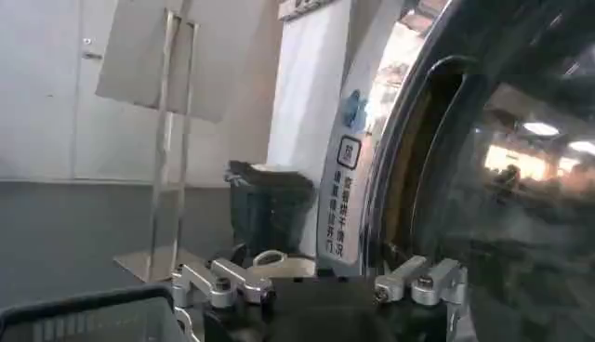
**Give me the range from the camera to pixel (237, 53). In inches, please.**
Approx. 52.5 in.

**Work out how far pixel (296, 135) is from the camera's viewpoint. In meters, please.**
Approx. 1.816 m.

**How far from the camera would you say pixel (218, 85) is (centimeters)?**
Approx. 131.7 cm.

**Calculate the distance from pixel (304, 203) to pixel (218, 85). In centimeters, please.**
Approx. 73.0 cm.

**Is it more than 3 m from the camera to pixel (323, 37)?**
No.

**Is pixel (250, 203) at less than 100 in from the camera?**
Yes.

